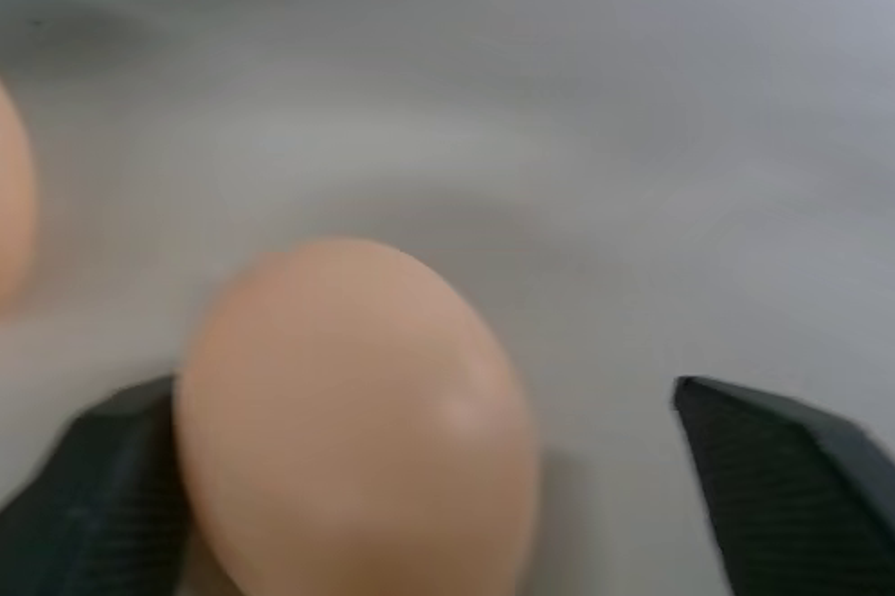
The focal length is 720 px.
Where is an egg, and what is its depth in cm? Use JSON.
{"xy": [357, 429], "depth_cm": 7.8}
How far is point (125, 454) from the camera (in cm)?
6.9
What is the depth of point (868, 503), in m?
0.065
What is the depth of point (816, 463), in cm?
7.1
